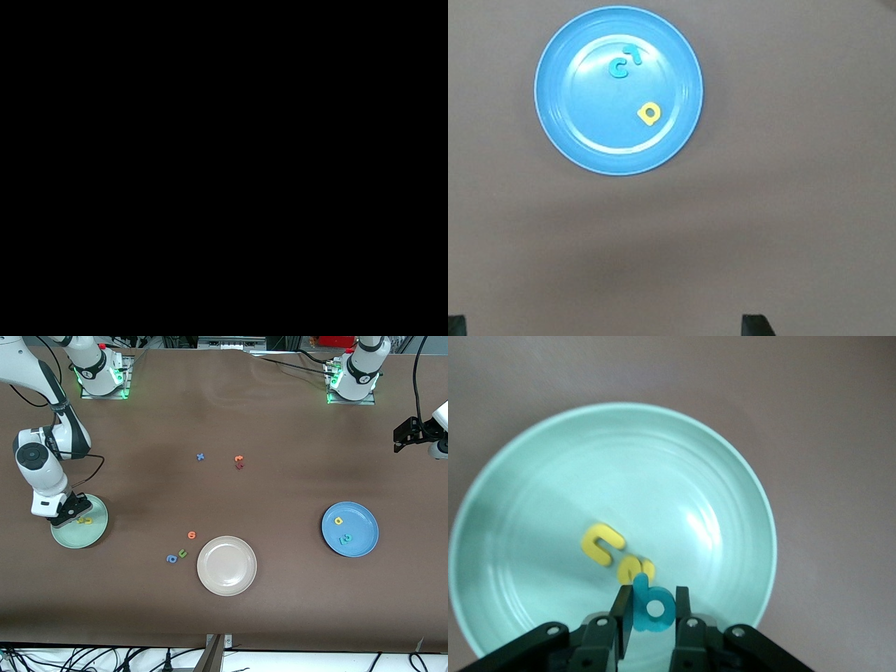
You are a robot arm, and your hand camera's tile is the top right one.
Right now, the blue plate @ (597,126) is 41.3 cm from the gripper tips.
